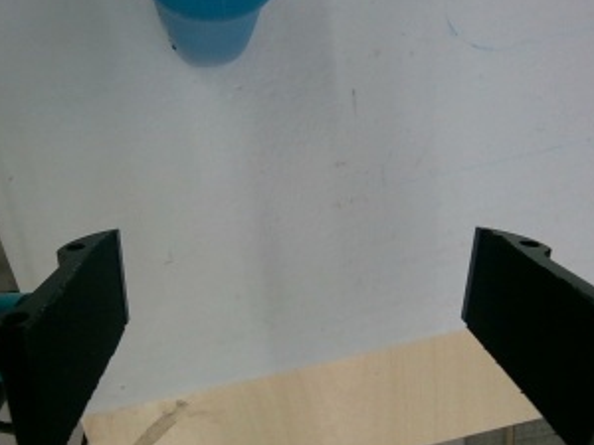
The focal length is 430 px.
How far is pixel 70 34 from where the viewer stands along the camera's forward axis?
0.23 meters

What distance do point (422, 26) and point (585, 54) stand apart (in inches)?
4.38

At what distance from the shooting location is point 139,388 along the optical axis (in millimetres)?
294

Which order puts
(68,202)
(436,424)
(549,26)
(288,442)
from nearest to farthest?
(68,202), (549,26), (288,442), (436,424)

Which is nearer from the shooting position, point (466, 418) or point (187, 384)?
point (187, 384)

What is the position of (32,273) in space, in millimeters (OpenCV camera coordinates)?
(-170, 33, 259)

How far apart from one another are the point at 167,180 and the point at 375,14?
0.16 metres

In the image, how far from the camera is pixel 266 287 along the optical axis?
0.29 meters

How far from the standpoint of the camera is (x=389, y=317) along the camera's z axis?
318mm

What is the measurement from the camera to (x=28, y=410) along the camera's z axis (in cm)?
6.2

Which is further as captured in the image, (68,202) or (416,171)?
(416,171)

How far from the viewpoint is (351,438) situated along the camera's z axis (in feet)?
1.21

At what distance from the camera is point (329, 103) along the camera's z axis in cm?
27.1

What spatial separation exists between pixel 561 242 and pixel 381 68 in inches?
7.25

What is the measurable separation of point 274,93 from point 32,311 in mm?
221

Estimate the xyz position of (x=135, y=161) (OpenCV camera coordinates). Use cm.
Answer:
(-9.9, -3.8, 25.6)

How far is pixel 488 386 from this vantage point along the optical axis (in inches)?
14.97

